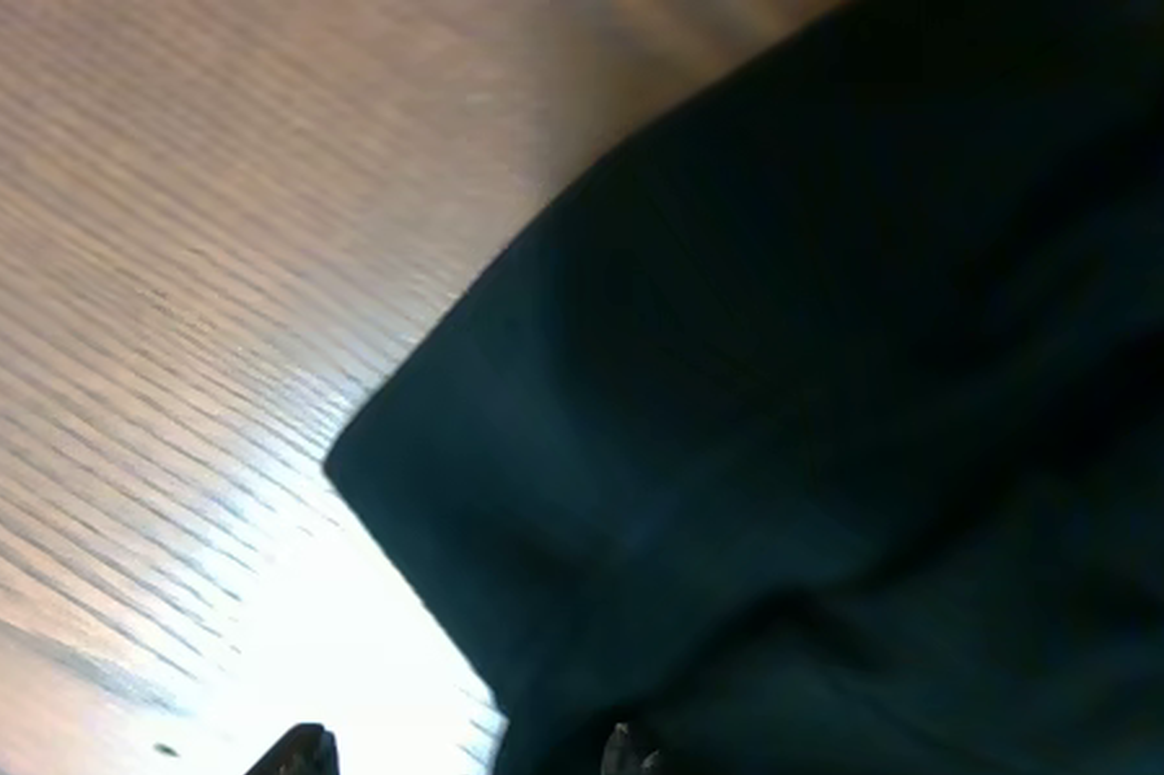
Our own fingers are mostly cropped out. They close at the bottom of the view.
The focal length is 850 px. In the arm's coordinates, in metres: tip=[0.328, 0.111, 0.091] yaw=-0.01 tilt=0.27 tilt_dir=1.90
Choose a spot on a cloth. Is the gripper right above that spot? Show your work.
Cloth: pixel (815, 470)
Where the gripper would land: (506, 528)
Offset right in the picture ≈ 0.066 m
Offset up in the picture ≈ 0.016 m
Picture right, in the arm's axes = (cos(yaw), sin(yaw)) = (cos(-0.01), sin(-0.01)) = (1.000, -0.010)
Picture up, in the arm's axes = (-sin(yaw), cos(yaw)) = (0.010, 1.000)
Move = offset right × picture right + offset up × picture up = 0.066 × (1.000, -0.010) + 0.016 × (0.010, 1.000) = (0.066, 0.015) m
Goal = tip + move = (0.328, 0.111) + (0.066, 0.015) = (0.394, 0.126) m
Length of the move = √(0.066² + 0.015²) = 0.068 m
Lined up (within 0.02 m)? 0.068 ≥ 0.02, so no
